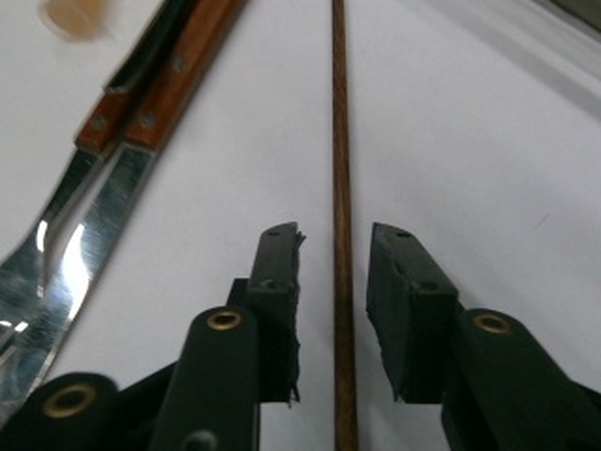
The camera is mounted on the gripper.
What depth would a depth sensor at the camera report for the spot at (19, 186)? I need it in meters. 0.153 m
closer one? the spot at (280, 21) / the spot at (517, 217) the spot at (517, 217)
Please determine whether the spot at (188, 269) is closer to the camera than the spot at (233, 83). yes
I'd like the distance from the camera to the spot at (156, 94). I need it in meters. 0.154 m
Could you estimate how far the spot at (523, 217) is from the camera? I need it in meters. 0.133 m
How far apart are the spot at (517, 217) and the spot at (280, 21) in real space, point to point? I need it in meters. 0.123 m
